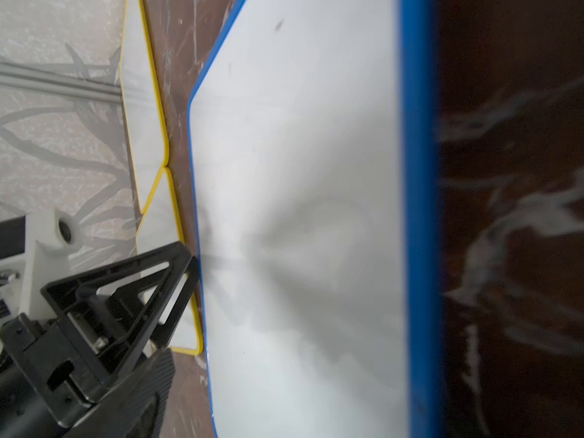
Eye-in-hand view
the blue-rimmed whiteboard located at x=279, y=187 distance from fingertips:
0.076 m
